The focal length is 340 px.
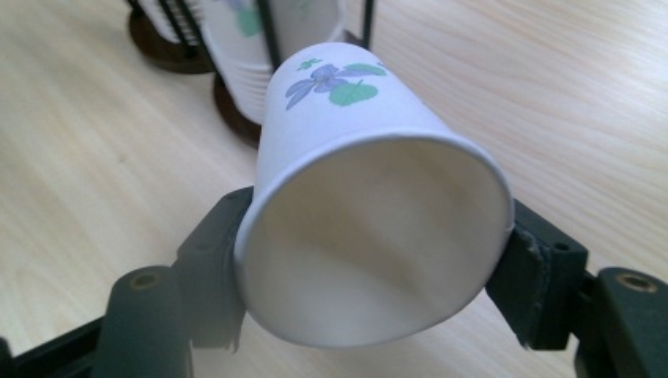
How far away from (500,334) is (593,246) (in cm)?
7.2

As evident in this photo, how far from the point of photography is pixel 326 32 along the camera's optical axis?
0.527 feet

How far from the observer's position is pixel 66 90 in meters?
0.244

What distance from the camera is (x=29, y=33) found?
0.885ft

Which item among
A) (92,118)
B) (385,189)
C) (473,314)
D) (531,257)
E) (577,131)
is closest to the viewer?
(531,257)

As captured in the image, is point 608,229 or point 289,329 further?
point 608,229

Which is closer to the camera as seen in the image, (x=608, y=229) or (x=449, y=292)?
(x=449, y=292)

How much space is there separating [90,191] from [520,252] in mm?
234

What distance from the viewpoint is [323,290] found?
0.090 m

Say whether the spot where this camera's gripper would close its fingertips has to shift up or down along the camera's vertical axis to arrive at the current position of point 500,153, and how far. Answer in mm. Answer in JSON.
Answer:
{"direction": "up", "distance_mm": 28}

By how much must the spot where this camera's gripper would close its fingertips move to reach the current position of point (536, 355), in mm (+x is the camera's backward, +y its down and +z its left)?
(-50, 73, -88)

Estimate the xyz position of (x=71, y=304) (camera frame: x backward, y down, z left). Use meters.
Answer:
(-0.183, 0.063, 0.141)

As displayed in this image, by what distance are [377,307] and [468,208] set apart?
0.036 meters

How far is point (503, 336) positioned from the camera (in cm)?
16.6

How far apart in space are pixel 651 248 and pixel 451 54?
0.163m

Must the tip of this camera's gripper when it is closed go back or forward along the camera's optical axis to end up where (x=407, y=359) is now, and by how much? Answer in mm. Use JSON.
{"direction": "forward", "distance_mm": 52}

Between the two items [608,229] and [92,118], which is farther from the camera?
[92,118]

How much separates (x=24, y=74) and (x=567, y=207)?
378 mm

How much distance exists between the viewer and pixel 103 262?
192 mm

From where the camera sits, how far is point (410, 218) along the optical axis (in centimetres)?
9.5

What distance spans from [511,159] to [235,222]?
18.3 cm

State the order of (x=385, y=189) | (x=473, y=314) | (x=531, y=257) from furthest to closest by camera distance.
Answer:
(x=473, y=314), (x=385, y=189), (x=531, y=257)

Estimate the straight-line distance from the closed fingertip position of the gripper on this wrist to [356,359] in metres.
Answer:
0.093

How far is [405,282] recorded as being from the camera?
0.306 feet

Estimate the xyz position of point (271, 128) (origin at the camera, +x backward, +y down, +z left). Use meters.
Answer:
(-0.082, -0.014, 0.015)

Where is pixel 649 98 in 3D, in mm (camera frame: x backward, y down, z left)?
(-216, -57, -201)

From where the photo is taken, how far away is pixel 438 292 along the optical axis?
90mm
